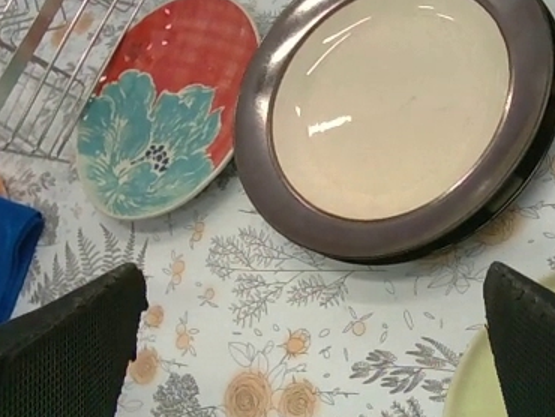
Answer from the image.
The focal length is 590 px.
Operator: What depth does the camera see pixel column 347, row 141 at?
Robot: Approx. 16.0 inches
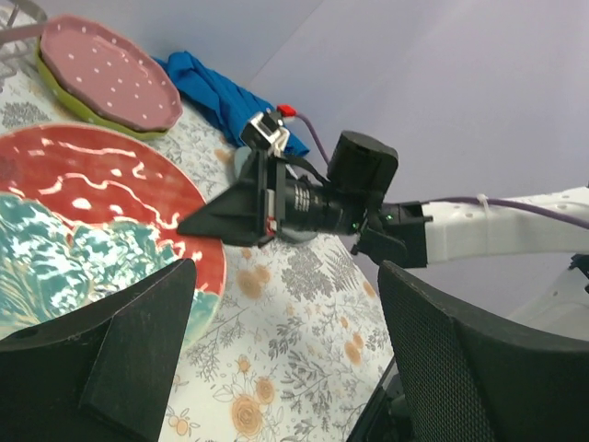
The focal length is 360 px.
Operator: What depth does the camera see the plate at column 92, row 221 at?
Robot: Approx. 11.8 inches
